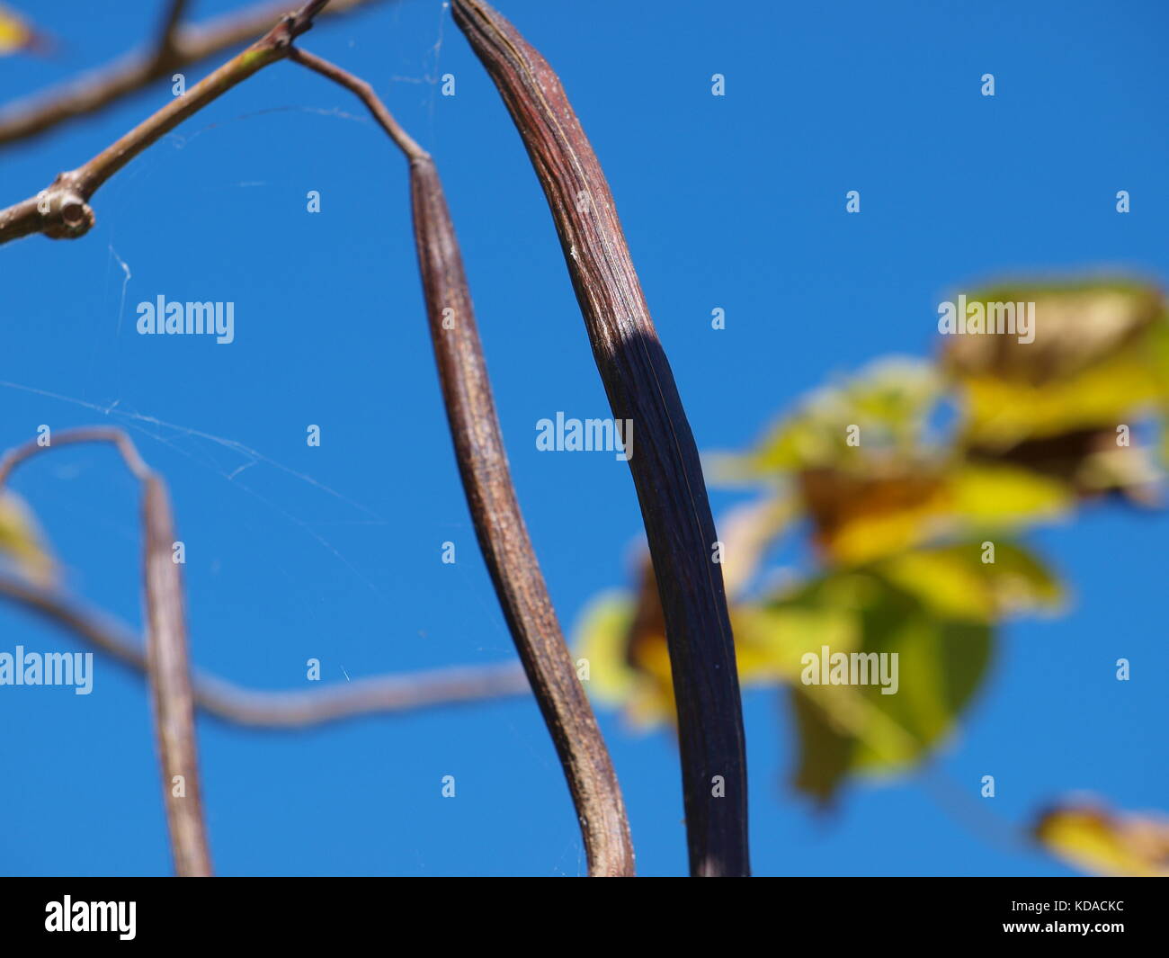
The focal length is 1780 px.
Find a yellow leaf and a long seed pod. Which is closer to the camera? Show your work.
Yellow leaf: pixel (974, 581), depth ≈ 69.1 cm
Long seed pod: pixel (501, 505), depth ≈ 40.5 cm
Comparison: 40.5 < 69.1
Closer to the camera: long seed pod
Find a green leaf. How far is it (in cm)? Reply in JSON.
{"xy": [877, 713], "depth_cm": 68.5}
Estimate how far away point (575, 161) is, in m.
0.385
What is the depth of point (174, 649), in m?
0.455
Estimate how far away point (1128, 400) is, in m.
0.678
